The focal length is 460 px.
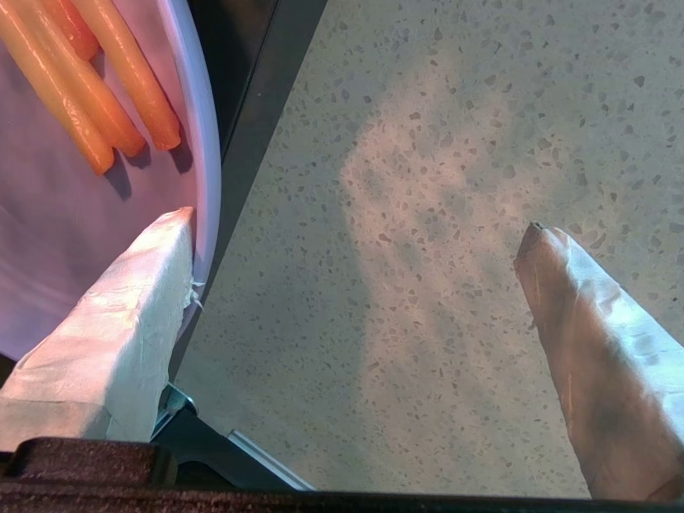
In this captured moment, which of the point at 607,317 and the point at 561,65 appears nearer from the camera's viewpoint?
the point at 607,317

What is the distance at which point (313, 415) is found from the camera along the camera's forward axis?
0.882 feet

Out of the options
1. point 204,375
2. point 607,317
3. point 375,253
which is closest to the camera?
point 607,317

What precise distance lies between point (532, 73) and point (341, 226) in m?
0.096

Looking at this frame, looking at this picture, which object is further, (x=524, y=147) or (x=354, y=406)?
(x=354, y=406)

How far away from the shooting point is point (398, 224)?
0.653 feet

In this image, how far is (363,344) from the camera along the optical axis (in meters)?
0.233

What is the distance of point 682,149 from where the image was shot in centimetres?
15.0

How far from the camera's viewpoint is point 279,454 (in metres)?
0.298

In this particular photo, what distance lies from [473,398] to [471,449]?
3.5 centimetres

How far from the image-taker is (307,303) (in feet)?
0.767

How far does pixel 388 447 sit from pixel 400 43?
20.8 centimetres

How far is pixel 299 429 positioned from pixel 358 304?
105 millimetres

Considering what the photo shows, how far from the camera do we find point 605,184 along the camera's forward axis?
0.163 m

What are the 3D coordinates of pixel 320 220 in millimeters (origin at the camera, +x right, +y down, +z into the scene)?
(-10, -17, 211)

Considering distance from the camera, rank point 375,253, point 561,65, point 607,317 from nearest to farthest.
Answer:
point 607,317 < point 561,65 < point 375,253

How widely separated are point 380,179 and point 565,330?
0.108 m

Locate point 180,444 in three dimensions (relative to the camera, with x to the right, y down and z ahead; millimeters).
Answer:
(-96, 112, 265)

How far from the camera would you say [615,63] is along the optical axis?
0.479 ft

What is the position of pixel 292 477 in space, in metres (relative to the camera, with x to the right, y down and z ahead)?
(-0.031, 0.135, 0.278)

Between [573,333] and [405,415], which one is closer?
[573,333]

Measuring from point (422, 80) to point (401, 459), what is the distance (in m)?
0.203

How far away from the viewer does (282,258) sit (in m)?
0.228
